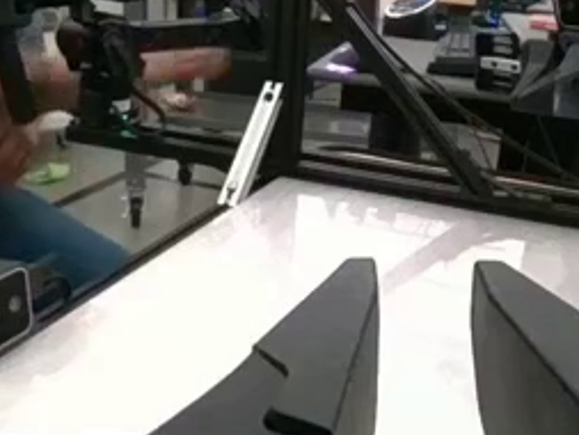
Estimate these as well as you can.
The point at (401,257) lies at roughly 0.613 m from the camera.
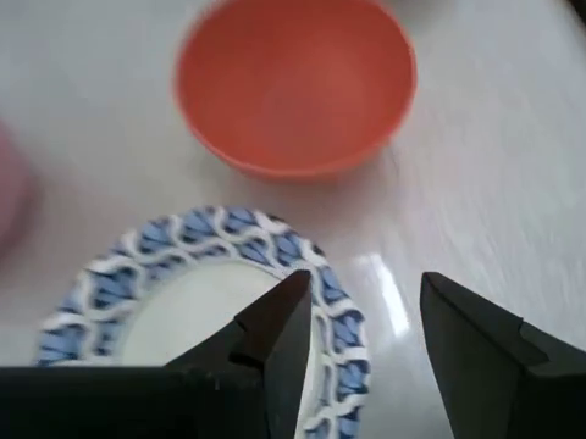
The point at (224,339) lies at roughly 0.068 m from the camera.
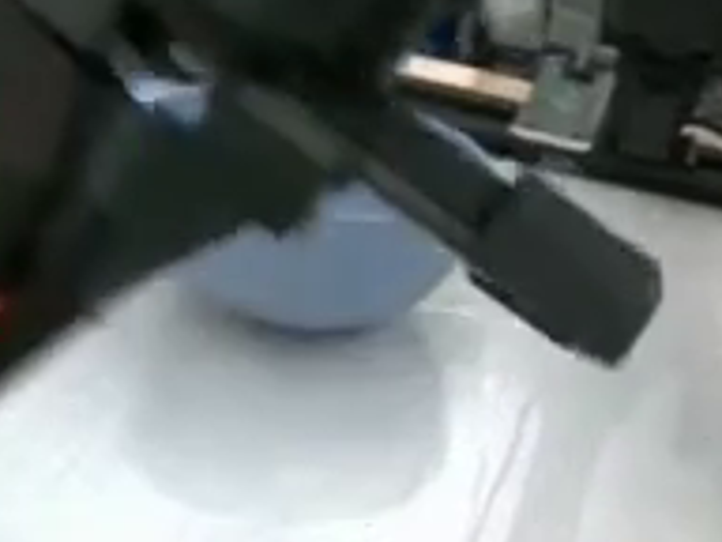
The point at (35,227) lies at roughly 0.237 m from the camera.
